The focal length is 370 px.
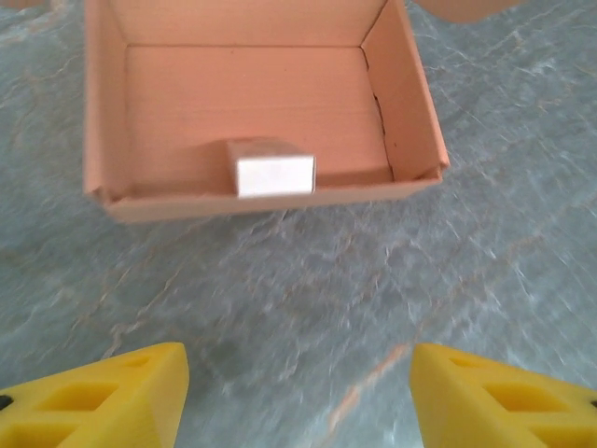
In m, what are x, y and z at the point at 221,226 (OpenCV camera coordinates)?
(-0.036, 0.001, 0.182)

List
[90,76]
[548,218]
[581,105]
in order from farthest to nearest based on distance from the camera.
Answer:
1. [581,105]
2. [548,218]
3. [90,76]

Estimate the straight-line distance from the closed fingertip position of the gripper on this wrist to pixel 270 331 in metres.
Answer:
0.081

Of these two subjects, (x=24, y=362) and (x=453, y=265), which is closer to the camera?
(x=24, y=362)

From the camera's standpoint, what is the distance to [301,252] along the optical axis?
0.186m

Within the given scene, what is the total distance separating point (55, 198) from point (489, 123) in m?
0.251

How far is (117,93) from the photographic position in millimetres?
173

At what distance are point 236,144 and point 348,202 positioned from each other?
0.065 m

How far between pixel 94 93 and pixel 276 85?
10.0 centimetres

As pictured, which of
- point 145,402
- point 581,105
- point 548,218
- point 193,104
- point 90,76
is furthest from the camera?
point 581,105

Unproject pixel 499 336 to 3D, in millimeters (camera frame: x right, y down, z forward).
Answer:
(109, 59, 193)

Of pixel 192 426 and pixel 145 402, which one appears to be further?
pixel 192 426

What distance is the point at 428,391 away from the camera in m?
0.082

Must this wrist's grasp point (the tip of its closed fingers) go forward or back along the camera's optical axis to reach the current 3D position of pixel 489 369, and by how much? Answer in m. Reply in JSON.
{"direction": "back", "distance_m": 0.019}

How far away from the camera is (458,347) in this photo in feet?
0.614

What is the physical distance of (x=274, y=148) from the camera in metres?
0.164

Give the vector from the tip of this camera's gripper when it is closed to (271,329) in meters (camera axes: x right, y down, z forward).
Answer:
(-0.012, 0.014, 0.079)

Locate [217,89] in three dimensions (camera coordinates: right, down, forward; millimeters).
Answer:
(-42, -75, 203)

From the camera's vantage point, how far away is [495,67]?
9.83 inches

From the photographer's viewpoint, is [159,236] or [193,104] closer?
[159,236]

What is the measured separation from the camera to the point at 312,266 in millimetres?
185

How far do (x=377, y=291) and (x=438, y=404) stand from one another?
11.1 centimetres

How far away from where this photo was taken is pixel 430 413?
0.268 ft

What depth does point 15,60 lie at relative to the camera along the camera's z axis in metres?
0.185

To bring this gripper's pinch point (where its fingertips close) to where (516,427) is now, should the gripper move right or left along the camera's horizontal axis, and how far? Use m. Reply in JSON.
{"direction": "right", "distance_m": 0.033}

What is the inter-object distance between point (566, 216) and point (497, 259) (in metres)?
0.062

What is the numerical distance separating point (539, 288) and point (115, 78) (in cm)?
25.0
